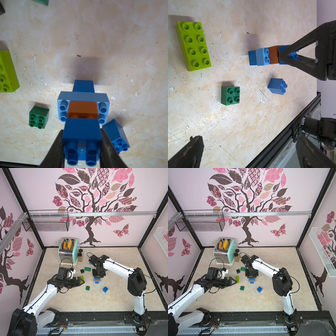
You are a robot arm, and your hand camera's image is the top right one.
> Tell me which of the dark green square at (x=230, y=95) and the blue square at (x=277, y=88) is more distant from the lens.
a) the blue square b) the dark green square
a
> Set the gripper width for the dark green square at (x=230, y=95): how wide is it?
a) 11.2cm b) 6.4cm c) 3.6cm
c
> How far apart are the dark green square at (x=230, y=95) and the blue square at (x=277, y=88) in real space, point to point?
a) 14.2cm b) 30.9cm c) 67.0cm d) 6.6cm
a
